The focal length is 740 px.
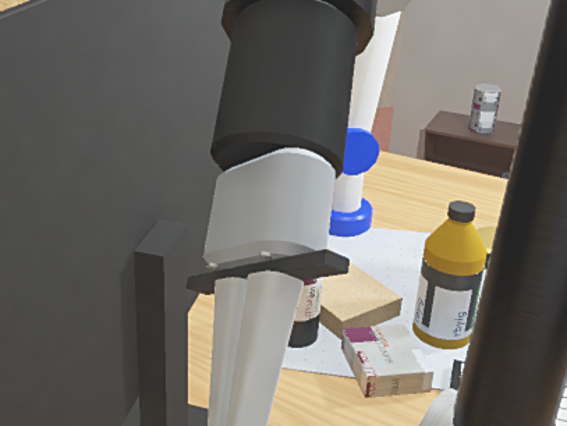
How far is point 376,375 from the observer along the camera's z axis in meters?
0.847

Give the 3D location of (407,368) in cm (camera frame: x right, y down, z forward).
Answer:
(13.4, 17.0, 86.1)

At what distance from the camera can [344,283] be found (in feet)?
3.302

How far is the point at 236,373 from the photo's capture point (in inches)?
10.78

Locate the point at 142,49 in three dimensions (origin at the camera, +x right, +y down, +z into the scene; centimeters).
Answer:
(-10.2, -12.0, 52.7)

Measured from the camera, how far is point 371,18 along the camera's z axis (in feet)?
1.069

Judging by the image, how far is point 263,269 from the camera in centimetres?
28.5

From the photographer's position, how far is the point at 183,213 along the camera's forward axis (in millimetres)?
684

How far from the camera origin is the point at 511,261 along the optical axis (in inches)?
21.07

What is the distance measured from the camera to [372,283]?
39.81 inches
